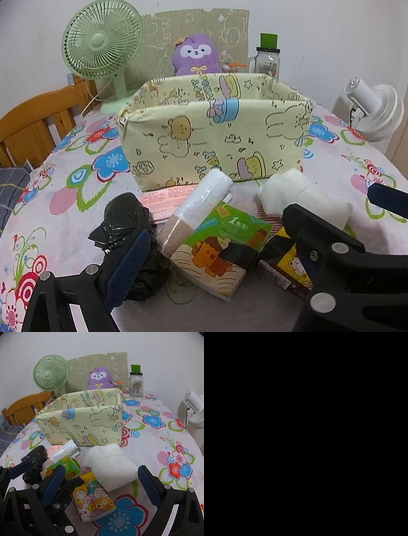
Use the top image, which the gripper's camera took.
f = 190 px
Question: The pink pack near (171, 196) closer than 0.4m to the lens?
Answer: Yes.

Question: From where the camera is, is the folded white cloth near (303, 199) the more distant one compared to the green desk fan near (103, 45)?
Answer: No.

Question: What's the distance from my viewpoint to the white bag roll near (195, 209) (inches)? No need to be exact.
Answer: ~6in.

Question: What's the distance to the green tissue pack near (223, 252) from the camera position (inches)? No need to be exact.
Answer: ~5in.

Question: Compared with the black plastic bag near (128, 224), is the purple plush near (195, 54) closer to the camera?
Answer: No.

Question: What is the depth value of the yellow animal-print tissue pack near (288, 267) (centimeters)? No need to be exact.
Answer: ~11cm.

